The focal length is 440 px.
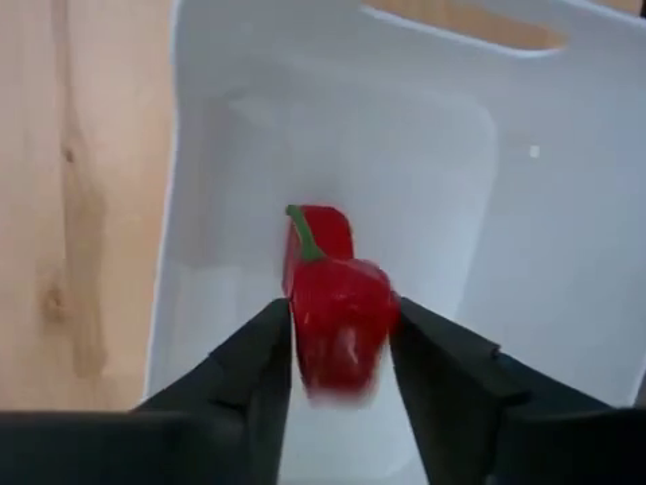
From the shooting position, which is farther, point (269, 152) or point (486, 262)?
point (486, 262)

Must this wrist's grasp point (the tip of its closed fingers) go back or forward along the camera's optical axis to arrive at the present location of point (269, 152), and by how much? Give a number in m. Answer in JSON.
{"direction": "forward", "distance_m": 0.061}

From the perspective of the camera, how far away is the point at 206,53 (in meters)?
0.156

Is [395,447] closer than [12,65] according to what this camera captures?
No

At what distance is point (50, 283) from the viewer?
15.9cm

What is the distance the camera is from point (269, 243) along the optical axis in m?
0.179

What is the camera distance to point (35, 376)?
0.165 m

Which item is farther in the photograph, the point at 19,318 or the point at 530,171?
the point at 530,171

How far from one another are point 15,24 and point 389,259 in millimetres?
163

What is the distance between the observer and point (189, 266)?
0.172 m

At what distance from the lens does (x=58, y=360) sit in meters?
0.166

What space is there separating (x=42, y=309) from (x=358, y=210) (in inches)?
5.16

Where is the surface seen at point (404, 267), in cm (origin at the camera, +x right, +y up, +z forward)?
(3.6, -1.1, 19.8)

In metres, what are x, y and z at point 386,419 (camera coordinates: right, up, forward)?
(0.031, -0.086, 0.211)

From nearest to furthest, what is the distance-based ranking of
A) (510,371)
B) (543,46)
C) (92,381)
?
1. (510,371)
2. (92,381)
3. (543,46)

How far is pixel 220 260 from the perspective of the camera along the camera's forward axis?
0.175 m

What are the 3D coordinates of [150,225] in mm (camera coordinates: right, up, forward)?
(-67, 6, 164)

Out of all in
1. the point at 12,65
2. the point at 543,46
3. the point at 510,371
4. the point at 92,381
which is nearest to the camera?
the point at 510,371

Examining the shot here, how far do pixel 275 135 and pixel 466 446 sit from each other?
0.132 m

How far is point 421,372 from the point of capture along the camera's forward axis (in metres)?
0.082

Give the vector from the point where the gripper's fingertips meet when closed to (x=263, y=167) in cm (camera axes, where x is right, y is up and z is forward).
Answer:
(-2.7, 5.0, 6.2)

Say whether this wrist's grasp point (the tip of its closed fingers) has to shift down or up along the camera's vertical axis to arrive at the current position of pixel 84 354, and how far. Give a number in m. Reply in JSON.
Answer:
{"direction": "down", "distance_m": 0.025}

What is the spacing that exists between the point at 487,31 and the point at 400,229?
9.0 centimetres

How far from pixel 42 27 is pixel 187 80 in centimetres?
4.9

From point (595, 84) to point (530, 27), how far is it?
0.118ft

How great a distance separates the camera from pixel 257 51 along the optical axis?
0.161 m

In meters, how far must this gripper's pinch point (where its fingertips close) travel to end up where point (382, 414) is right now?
0.121
